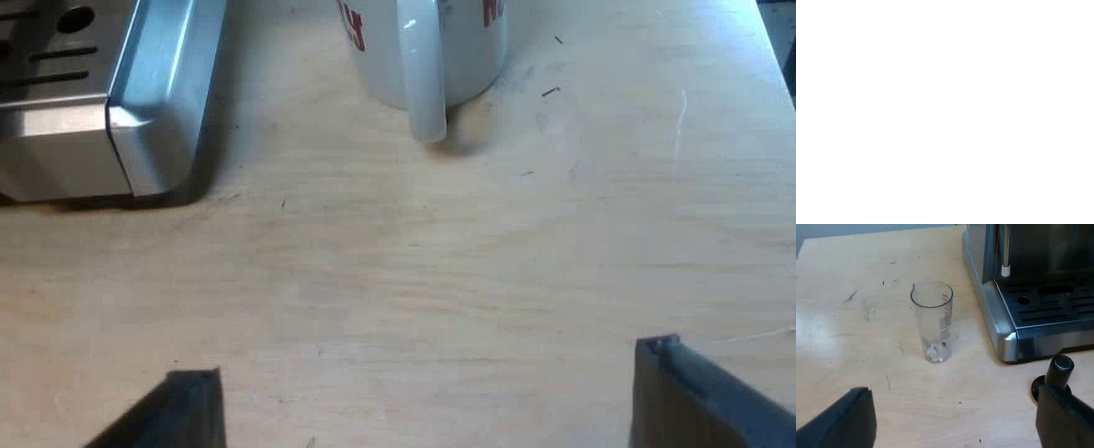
Q: distance between the machine at 1005,331 and the surface at 920,288? A rough figure will do. Tell me briefly.
Best guess: 5 inches.
What's the distance from my viewpoint to the tabletop at 851,341? A rough figure will do. Tell me briefly.
It's 17 inches away.
Next: the surface at 1083,438 or the machine at 1005,331, which is closer to the camera? Tell me briefly.
The surface at 1083,438 is nearer.
I need to know if the surface at 1051,409 is closer than 9 inches to the camera. Answer yes or no.
Yes
How far into the scene is the surface at 879,264, counting from the camera? A rough figure will do. Tell me briefly.
That's 23 inches.
Measure how far the tabletop at 851,341 and the surface at 1051,409 are from each other. A rough figure will do. Tell me briefly.
The distance is about 15 inches.
